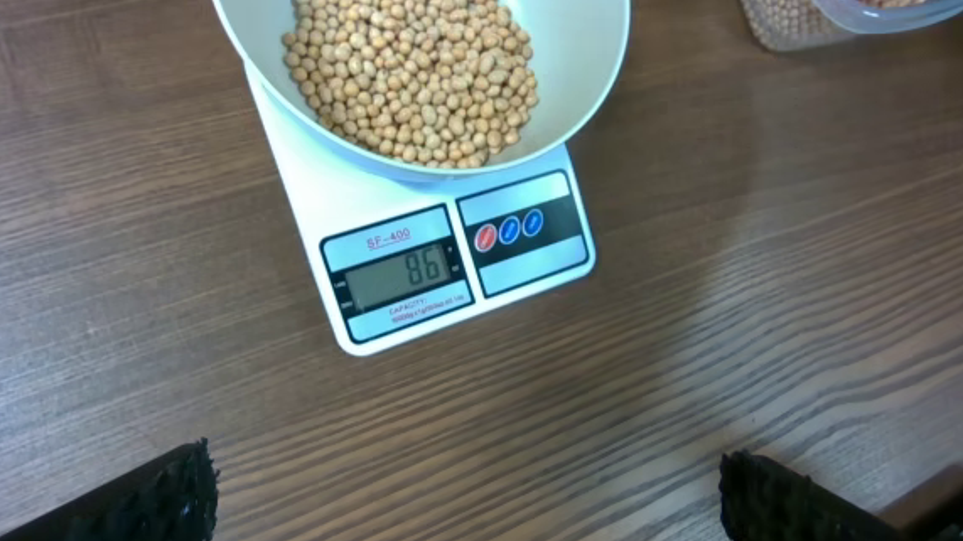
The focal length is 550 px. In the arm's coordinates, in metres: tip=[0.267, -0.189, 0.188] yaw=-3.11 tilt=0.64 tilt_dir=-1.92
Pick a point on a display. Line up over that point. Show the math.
Display: at (410, 272)
Going straight down, the gripper lands at: (378, 395)
Gap right in the picture ≈ 0.013 m
Gap up in the picture ≈ 0.064 m
Picture right, in the arm's axes = (cos(yaw), sin(yaw)) = (cos(-3.11), sin(-3.11)) = (-1.000, -0.032)
Picture up, in the arm's axes = (-sin(yaw), cos(yaw)) = (0.032, -1.000)
Move = gap right * picture right + gap up * picture up = 0.013 * (-1.000, -0.032) + 0.064 * (0.032, -1.000) = (-0.011, -0.064) m
Goal = tip + move = (0.267, -0.189) + (-0.011, -0.064) = (0.256, -0.253) m
Length of the move = sqrt((-0.011)^2 + (-0.064)^2) = 0.065 m
Lined up before the move (within 0.02 m)? 0.065 >= 0.02, so no
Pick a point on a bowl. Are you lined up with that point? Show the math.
Bowl: at (572, 12)
Going straight down, the gripper lands at: (378, 395)
Gap right in the picture ≈ 0.080 m
Gap up in the picture ≈ 0.186 m
Picture right, in the arm's axes = (cos(yaw), sin(yaw)) = (cos(-3.11), sin(-3.11)) = (-1.000, -0.032)
Picture up, in the arm's axes = (-sin(yaw), cos(yaw)) = (0.032, -1.000)
Move = gap right * picture right + gap up * picture up = 0.080 * (-1.000, -0.032) + 0.186 * (0.032, -1.000) = (-0.074, -0.189) m
Goal = tip + move = (0.267, -0.189) + (-0.074, -0.189) = (0.193, -0.378) m
Length of the move = sqrt((-0.074)^2 + (-0.189)^2) = 0.203 m
Lined up (within 0.02 m)? 0.203 >= 0.02, so no
